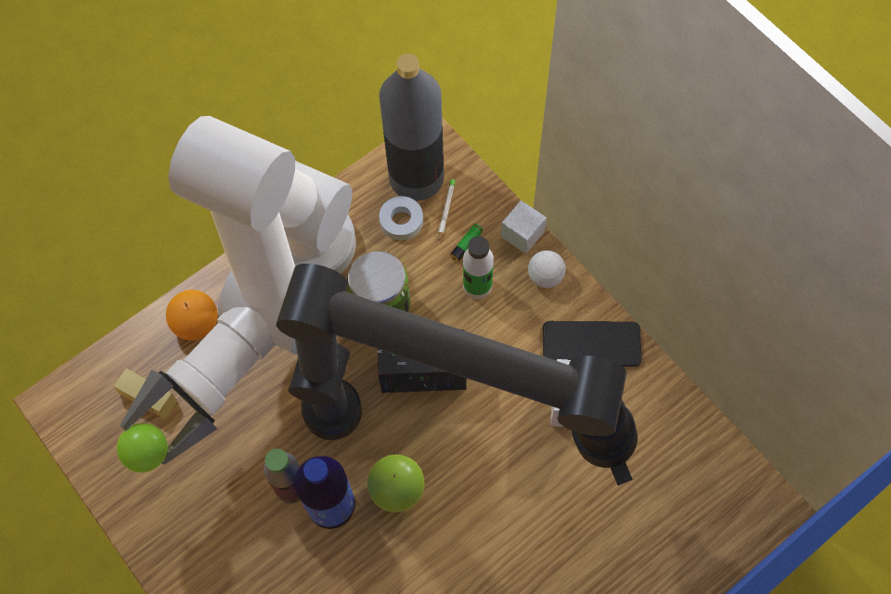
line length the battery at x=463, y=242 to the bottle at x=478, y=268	12 centimeters
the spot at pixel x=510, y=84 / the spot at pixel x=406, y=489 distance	155 centimeters
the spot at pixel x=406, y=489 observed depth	158 centimeters
